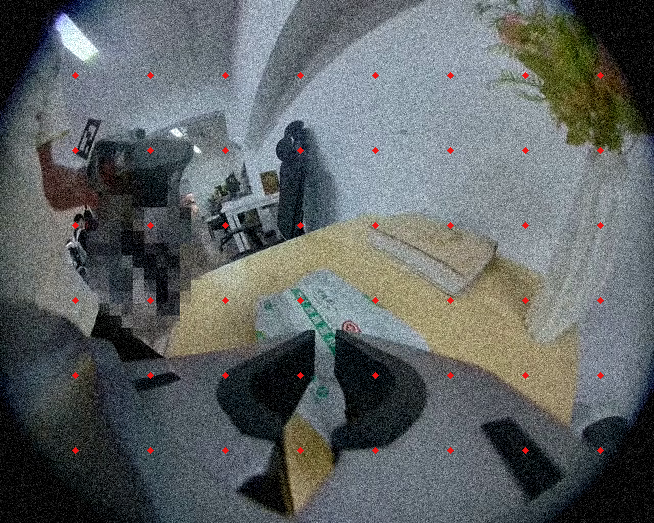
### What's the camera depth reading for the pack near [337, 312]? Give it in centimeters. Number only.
13.7

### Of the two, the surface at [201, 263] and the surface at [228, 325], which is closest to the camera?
surface at [228, 325]

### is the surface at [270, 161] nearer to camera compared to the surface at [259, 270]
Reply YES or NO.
NO.

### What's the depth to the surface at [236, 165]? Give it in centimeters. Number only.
429.7

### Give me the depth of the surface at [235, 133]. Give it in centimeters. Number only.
163.9

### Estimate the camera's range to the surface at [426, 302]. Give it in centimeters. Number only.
18.5

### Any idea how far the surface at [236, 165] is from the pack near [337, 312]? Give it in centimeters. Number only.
600.0

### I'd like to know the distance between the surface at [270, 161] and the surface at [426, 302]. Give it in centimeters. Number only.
179.7

